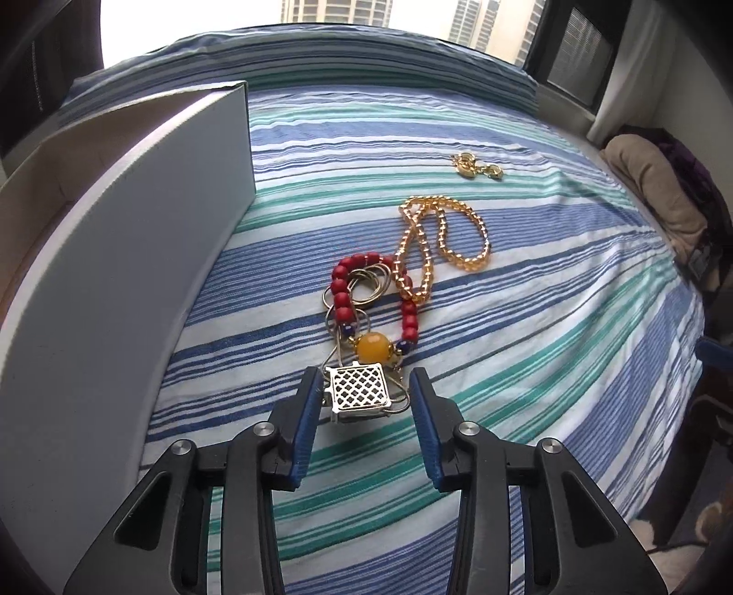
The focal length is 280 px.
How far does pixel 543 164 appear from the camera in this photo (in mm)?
354

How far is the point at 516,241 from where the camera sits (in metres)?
0.231

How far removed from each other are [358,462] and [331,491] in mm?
20

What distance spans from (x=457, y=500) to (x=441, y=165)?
312 millimetres

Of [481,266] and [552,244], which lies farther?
[552,244]

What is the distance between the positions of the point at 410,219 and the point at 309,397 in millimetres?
158

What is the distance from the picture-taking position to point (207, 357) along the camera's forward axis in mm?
139

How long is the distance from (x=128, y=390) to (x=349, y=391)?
0.356ft

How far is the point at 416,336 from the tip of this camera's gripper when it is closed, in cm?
4.3

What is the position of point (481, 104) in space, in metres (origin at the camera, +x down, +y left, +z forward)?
(-0.469, -0.278, 0.505)

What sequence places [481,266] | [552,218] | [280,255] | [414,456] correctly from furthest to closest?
[552,218] > [481,266] > [280,255] > [414,456]

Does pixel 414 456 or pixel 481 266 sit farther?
pixel 481 266

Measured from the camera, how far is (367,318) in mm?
167

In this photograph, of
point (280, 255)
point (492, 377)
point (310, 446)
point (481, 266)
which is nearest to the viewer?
point (310, 446)

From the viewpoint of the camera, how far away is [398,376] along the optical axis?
14.9 centimetres

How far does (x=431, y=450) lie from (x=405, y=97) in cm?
56.4

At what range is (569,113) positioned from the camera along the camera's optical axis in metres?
0.661

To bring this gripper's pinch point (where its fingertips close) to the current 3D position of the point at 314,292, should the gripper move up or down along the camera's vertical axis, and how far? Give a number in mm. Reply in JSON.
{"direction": "up", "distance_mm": 41}

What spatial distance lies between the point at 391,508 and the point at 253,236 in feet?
0.632

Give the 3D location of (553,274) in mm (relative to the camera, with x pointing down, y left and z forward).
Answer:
(-26, -175, 218)

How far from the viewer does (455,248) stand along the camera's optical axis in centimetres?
21.2

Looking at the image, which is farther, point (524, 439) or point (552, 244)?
point (552, 244)

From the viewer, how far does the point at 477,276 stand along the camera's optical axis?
0.651 ft

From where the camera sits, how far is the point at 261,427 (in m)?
0.077

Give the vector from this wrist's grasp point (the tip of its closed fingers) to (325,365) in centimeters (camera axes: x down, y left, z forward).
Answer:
(-0.1, 2.0, 1.8)

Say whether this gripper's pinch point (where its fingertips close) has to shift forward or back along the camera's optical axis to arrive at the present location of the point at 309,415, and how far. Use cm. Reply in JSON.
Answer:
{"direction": "back", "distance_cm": 3.9}

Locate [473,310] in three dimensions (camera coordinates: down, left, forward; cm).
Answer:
(0.5, -7.4, 18.1)
